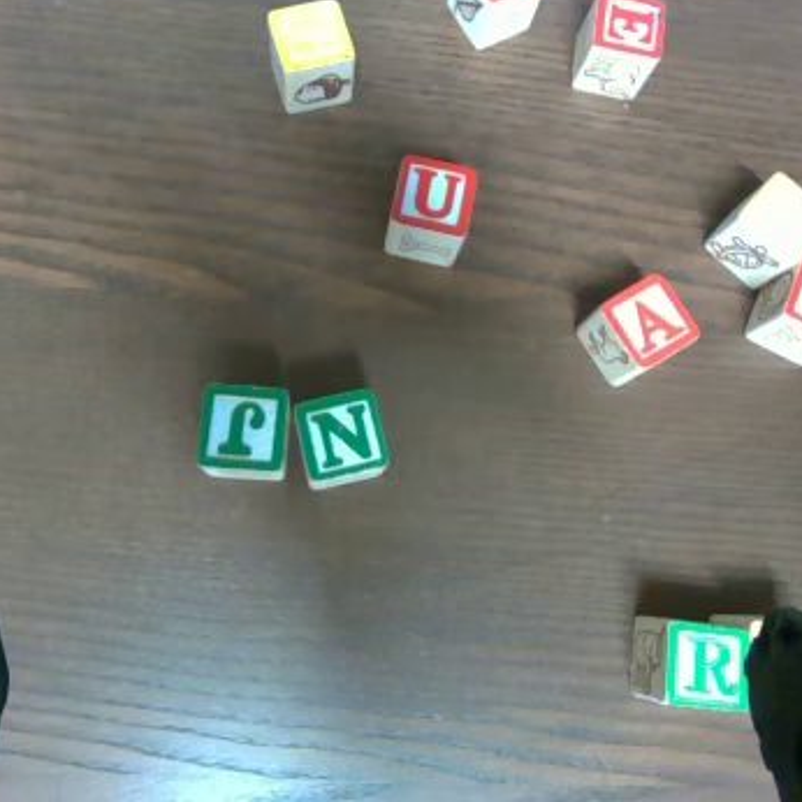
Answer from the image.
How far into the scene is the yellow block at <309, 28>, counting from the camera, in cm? around 30.6 cm
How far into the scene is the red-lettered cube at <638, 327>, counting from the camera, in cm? around 28.7 cm
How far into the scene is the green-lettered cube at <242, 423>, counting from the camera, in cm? around 26.7 cm
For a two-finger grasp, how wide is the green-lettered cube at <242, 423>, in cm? around 3.0 cm
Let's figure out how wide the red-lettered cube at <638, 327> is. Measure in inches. around 1.5 in
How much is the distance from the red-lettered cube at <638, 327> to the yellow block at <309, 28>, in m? around 0.178 m
